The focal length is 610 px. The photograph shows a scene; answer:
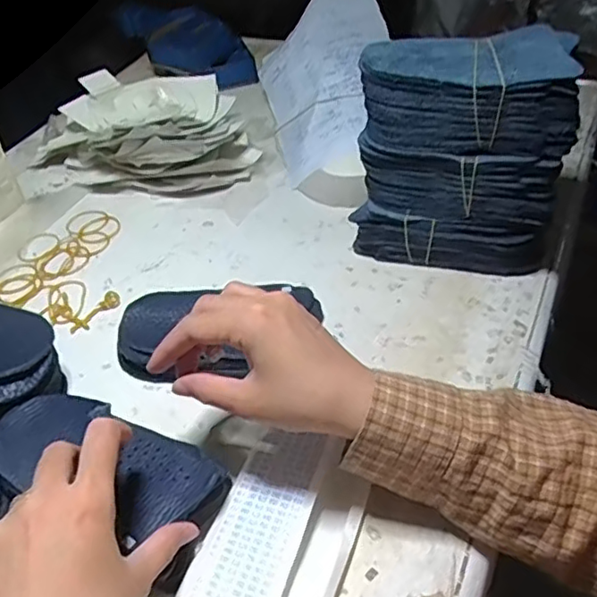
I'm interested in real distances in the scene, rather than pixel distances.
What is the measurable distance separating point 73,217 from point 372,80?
0.341 metres

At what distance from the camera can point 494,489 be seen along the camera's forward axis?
0.326 metres

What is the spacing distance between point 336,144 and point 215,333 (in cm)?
34.6

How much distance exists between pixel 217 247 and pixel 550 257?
0.962 feet

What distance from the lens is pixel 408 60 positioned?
439mm

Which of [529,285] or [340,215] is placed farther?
[340,215]

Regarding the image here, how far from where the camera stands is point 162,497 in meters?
0.357

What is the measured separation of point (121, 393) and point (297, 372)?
0.635ft

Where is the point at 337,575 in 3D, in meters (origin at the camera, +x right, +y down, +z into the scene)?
(0.021, 0.152, 0.336)

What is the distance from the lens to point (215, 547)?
35.4 cm

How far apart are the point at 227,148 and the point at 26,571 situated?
0.497 m

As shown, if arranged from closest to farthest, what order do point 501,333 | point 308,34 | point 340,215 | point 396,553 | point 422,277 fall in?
point 396,553 < point 501,333 < point 422,277 < point 340,215 < point 308,34

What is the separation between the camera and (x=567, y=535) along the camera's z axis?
1.072 ft

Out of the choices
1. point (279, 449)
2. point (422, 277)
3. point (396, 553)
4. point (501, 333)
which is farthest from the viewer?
point (422, 277)

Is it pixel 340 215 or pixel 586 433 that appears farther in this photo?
pixel 340 215

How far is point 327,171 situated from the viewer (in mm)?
605

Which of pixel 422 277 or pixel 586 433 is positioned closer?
pixel 586 433

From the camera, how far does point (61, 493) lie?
0.284m

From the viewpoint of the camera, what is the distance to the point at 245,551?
1.145 ft

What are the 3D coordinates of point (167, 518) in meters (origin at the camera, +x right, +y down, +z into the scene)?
(-0.074, 0.124, 0.347)

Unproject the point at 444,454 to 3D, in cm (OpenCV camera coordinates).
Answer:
(7.6, 8.1, 32.1)

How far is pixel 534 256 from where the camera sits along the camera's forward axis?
0.497 metres

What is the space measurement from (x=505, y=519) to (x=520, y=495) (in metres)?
0.019
